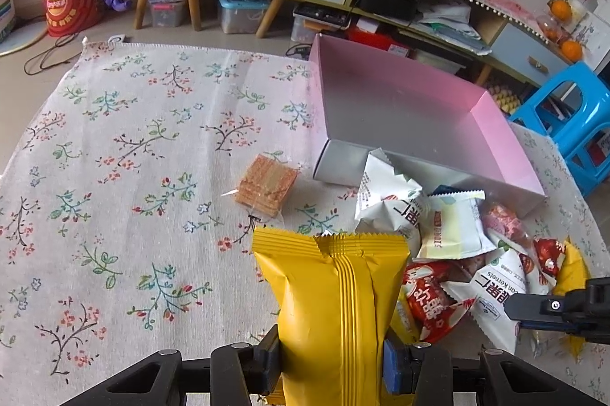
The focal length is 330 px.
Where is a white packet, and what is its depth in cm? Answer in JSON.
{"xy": [390, 201], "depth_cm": 23.0}
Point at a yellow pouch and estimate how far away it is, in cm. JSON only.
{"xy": [336, 286], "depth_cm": 13.2}
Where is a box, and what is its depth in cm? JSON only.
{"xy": [242, 14], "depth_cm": 87.3}
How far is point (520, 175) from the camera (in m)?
0.349
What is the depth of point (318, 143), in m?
0.261
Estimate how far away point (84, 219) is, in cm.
19.8
